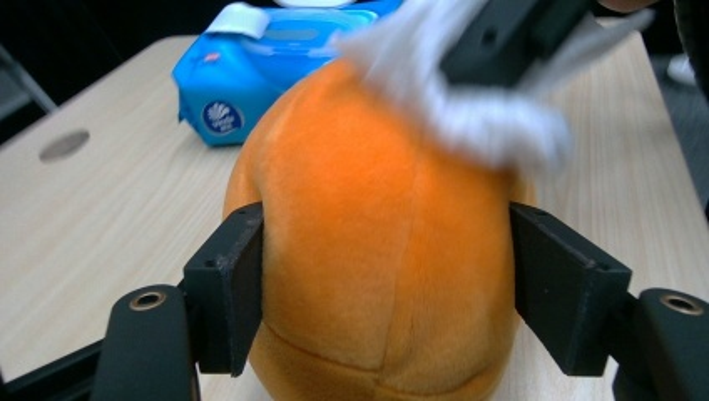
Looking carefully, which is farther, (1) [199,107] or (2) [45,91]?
(2) [45,91]

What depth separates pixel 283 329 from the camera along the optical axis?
0.249 ft

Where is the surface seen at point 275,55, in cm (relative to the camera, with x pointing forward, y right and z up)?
(26.5, -5.8, 10.6)

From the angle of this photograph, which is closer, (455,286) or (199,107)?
(455,286)

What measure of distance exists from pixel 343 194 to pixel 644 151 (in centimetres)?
24.4

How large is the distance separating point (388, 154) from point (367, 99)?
0.02m

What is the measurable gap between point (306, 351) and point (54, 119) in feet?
1.62

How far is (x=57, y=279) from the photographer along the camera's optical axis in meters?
0.24

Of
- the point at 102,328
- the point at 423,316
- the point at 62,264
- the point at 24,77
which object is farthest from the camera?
the point at 24,77

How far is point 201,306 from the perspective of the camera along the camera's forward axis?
66 mm

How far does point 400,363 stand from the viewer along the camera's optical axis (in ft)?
0.22

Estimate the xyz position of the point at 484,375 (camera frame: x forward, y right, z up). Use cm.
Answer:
(7.7, 2.8, -3.7)

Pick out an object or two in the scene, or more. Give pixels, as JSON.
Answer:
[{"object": "wipe", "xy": [477, 117]}]

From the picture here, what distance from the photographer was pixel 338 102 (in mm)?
82

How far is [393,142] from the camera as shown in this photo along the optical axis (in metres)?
0.07

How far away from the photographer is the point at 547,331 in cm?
7.2

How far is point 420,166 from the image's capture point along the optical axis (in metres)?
0.07

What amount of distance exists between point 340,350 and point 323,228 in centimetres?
2.4
